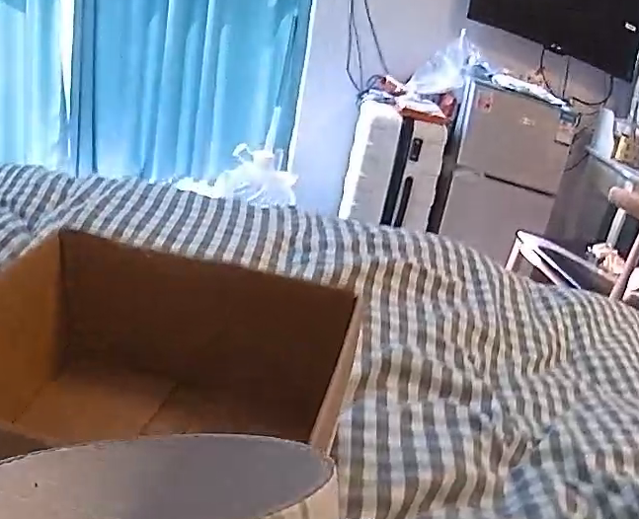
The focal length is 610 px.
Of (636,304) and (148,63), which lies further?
(148,63)

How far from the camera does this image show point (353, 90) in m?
2.313

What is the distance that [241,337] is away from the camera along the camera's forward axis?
411mm

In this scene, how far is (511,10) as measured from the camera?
210.2 centimetres

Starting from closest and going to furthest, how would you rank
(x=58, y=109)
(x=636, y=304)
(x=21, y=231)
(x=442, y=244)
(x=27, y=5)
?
(x=21, y=231)
(x=442, y=244)
(x=636, y=304)
(x=27, y=5)
(x=58, y=109)

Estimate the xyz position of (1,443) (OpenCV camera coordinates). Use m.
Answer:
(-0.140, 0.081, 0.236)

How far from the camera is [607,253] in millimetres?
1751

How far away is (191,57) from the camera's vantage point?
233.0cm

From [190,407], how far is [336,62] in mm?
2062

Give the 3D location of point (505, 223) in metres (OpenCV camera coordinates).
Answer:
(0.662, -0.142, 2.089)

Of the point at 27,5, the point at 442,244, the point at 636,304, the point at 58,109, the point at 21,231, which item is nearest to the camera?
the point at 21,231

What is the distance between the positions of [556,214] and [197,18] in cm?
157.7

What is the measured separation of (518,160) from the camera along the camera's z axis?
2.011 meters

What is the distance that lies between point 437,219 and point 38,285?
1819mm

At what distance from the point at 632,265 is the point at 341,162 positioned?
1.288 metres

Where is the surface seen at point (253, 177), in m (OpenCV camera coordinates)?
(-0.195, -0.252, 1.853)

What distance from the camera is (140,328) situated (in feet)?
1.388

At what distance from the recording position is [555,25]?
2.117 meters

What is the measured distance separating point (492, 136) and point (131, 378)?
1.788 metres

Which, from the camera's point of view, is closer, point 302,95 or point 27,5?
point 27,5

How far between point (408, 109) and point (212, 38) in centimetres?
86.5

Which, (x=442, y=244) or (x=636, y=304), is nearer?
(x=442, y=244)

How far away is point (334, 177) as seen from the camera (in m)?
2.445
